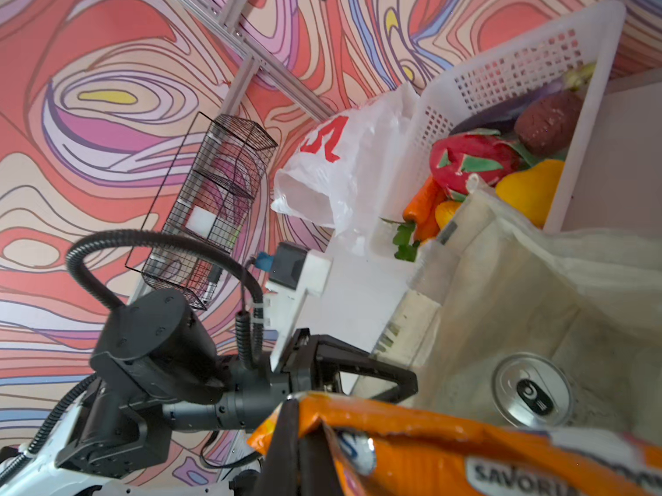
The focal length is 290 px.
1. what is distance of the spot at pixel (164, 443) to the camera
About 233 millimeters.
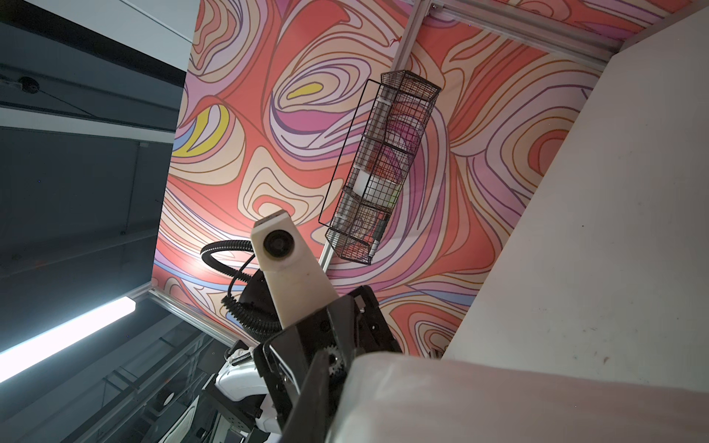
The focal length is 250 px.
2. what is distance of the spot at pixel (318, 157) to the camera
About 676 millimeters.
